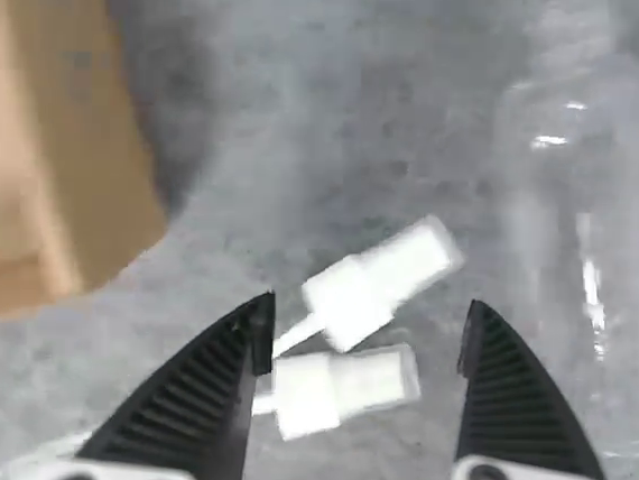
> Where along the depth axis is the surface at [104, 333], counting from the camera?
16.9 cm
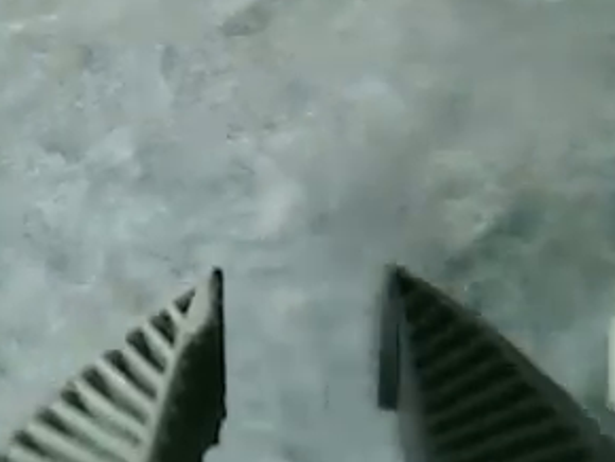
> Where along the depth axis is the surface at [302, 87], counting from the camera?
19.8 cm
